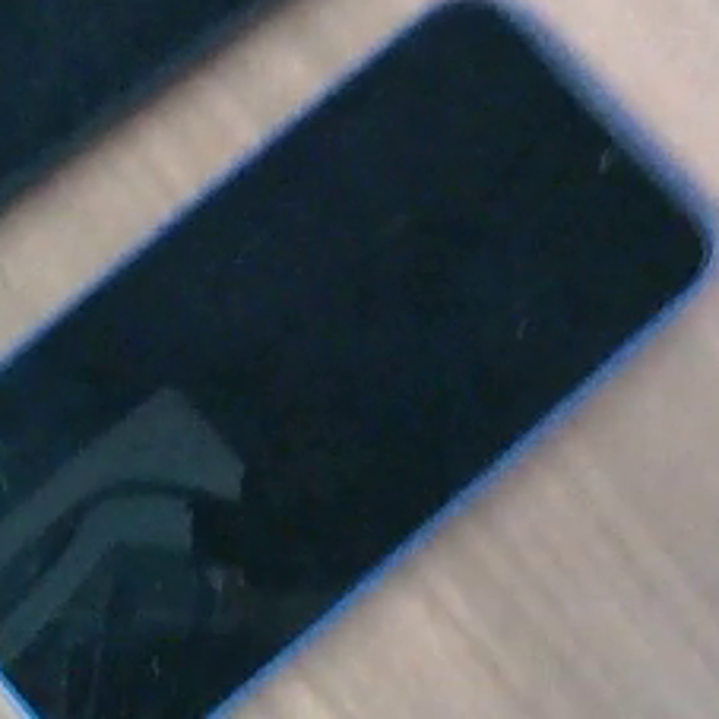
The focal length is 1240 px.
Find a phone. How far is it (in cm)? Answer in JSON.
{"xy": [353, 330], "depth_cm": 21.9}
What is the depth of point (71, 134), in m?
0.22
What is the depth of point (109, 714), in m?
0.21
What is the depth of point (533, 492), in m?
0.22
